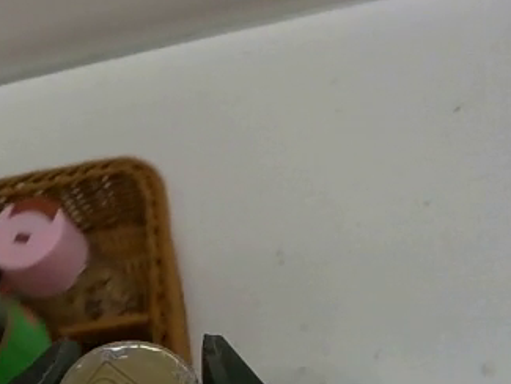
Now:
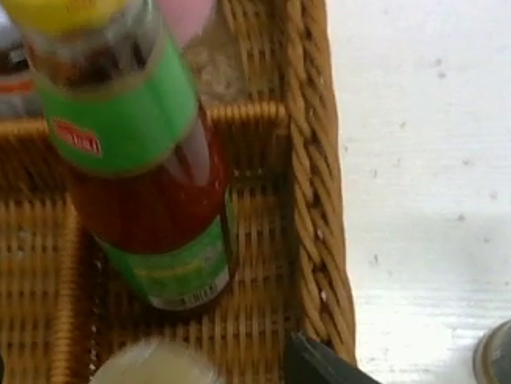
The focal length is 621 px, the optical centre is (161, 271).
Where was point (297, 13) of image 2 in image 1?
[153, 246]
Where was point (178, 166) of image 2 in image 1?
hidden
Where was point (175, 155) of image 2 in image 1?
hidden
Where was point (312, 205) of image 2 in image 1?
hidden
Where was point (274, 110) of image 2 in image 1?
[140, 318]
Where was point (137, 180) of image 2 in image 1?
out of view
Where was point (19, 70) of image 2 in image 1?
out of view
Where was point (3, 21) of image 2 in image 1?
out of view
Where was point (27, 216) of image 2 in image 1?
out of view
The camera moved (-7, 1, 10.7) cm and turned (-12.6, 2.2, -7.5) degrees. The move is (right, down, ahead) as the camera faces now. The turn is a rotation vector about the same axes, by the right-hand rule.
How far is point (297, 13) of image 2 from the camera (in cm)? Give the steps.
Match in image 1: (153, 246)
Lens distortion: small
Corrected for the turn = (153, 246) rotated by (12.6, -2.2, 7.5) degrees = (141, 104)
Shift in x = 141 - 297 = -156 px
Pixels from centre = 141 - 161 = -20 px
Depth = (focal length * move right - pixels from centre * move ahead) / shift = (621 * (-7) - (-20) * 10.7) / (-156) = (-4347 - (-214)) / (-156) = -4133 / (-156) = 26.5 cm
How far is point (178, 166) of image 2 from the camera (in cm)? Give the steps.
Match in image 1: hidden, so can't triangulate
Estimated depth ~ 17.2 cm
